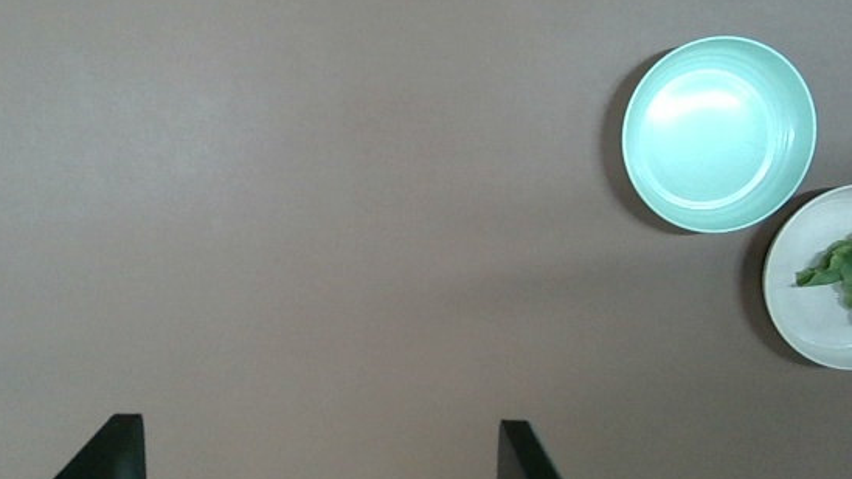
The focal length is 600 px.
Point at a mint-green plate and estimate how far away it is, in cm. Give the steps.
Position in the image: (717, 132)
Edge pixels: (719, 37), (719, 231)
Apparent size = 231 - 37 = 194 px
Actual size: about 19.8 cm
Depth = focal length * actual size / apparent size = 600 * 19.8 / 194 = 61.2 cm
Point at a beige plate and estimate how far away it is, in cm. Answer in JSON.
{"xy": [809, 295], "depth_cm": 64.4}
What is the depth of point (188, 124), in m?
0.630
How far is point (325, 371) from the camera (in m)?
0.657
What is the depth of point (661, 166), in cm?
62.8
